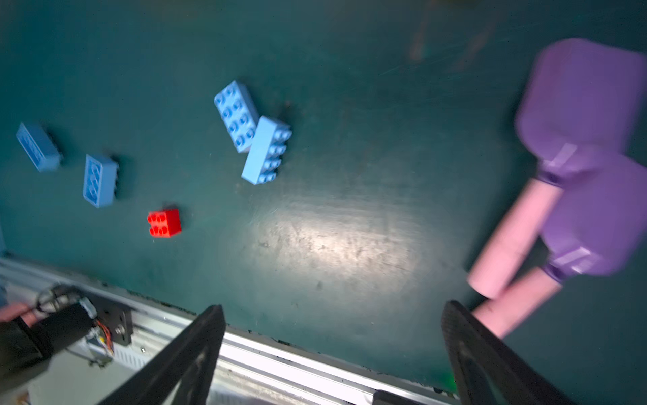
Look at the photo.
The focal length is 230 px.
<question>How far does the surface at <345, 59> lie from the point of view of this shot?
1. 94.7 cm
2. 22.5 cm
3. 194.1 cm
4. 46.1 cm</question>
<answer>2</answer>
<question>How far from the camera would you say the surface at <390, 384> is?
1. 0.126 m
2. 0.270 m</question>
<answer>2</answer>
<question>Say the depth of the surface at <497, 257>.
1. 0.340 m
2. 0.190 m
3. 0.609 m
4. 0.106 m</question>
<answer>2</answer>
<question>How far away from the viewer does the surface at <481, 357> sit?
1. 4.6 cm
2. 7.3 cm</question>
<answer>2</answer>
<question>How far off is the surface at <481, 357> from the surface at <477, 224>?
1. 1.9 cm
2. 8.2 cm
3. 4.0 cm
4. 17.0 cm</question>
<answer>4</answer>
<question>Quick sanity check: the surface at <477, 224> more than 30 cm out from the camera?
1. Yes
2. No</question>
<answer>2</answer>
